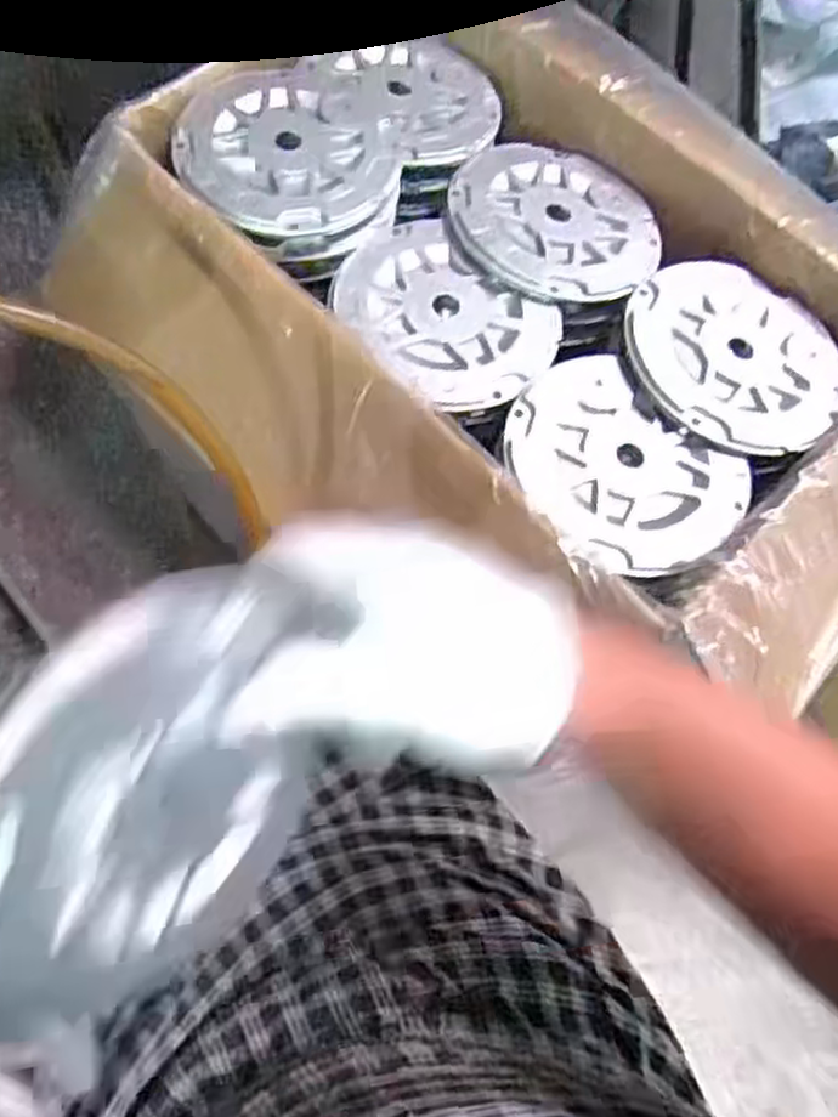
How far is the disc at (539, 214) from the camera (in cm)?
58.1
